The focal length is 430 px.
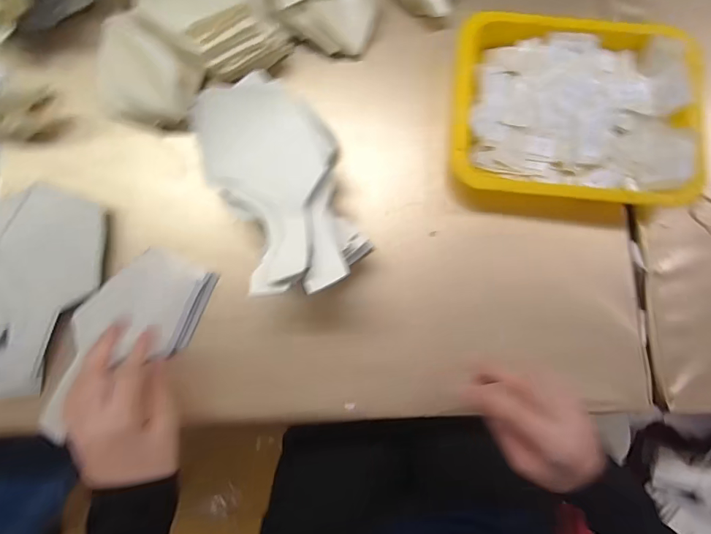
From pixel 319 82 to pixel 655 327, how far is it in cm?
44.2

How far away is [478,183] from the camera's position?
1.382 feet

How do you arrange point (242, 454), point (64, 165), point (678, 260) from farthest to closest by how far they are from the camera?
point (242, 454) → point (64, 165) → point (678, 260)

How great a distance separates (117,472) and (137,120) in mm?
334

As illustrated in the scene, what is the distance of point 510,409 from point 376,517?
0.226 m

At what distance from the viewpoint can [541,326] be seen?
0.430 meters

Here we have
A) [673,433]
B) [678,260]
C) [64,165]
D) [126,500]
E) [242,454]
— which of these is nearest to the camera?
[126,500]

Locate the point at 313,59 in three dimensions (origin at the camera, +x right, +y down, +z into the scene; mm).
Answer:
(-44, -233, 470)

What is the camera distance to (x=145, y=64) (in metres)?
0.427

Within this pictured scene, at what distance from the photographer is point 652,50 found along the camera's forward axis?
0.415 m

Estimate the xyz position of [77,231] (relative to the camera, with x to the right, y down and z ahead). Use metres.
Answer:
(-0.268, -0.037, 0.448)

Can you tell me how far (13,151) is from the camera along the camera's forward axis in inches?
18.37

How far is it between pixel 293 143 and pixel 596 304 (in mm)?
348

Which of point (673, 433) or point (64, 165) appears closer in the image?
point (64, 165)

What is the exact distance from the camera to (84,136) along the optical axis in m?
0.473

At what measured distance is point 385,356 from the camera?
17.23 inches

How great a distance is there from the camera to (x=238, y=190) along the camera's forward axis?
15.58 inches

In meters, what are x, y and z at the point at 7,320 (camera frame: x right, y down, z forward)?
(-0.323, 0.048, 0.443)

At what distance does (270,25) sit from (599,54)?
351mm

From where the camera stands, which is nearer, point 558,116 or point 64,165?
point 558,116

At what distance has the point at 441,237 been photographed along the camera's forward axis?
0.441 meters

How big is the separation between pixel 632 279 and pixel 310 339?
1.123ft

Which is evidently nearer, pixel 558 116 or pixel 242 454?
pixel 558 116
